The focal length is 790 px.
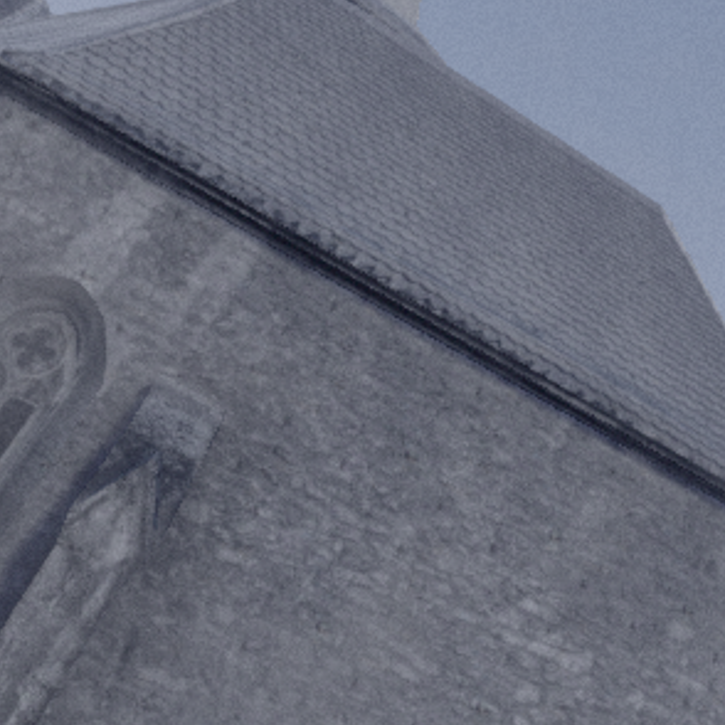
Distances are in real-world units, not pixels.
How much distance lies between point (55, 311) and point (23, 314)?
242 mm

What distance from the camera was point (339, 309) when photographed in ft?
24.8

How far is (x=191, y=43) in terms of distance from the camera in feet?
29.3

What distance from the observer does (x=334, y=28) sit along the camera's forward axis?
35.2 feet

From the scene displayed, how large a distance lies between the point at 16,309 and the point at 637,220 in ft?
27.3

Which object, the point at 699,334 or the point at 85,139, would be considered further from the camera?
the point at 699,334

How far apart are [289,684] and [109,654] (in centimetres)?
143

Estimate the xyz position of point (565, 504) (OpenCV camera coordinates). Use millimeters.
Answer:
(2026, 1373, 7719)

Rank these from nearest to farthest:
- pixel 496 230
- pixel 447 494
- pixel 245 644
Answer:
pixel 245 644
pixel 447 494
pixel 496 230

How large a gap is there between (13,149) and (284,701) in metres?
5.20

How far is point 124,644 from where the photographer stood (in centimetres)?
686

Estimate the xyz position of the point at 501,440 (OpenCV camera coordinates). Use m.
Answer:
(1.39, 0.74, 7.68)

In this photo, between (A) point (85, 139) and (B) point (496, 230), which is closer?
(A) point (85, 139)

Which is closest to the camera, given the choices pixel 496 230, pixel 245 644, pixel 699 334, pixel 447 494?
pixel 245 644

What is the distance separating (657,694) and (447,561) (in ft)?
8.13

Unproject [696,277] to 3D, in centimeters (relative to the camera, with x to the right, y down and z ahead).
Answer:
(498, -126, 1105)

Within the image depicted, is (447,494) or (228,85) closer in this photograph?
(447,494)

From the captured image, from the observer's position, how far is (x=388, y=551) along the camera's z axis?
24.1 feet

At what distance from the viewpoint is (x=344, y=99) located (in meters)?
9.69

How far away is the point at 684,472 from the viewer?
7.83 meters

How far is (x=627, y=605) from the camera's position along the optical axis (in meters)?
7.70

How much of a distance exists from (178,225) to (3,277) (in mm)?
1435

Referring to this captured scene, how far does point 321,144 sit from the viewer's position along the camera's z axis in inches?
346
